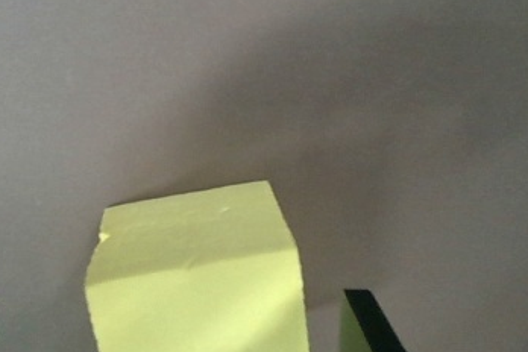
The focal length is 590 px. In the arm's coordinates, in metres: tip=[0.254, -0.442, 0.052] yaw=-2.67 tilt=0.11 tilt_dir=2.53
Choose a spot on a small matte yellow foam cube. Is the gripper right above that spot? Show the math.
Small matte yellow foam cube: pixel (201, 322)
Where the gripper would land: (168, 314)
Offset right in the image ≈ 0.009 m
Offset up in the image ≈ -0.002 m
Image right, in the arm's axes = (cos(yaw), sin(yaw)) = (cos(-2.67), sin(-2.67)) = (-0.891, -0.454)
Image up, in the arm's axes = (-sin(yaw), cos(yaw)) = (0.454, -0.891)
Move = offset right * image right + offset up * image up = 0.009 * (-0.891, -0.454) + (-0.002) * (0.454, -0.891) = (-0.009, -0.002) m
New position = tip + move = (0.254, -0.442) + (-0.009, -0.002) = (0.245, -0.444) m
Distance to move = sqrt((-0.009)^2 + (-0.002)^2) = 0.009 m
Lined up (within 0.02 m)? 0.009 < 0.02, so yes
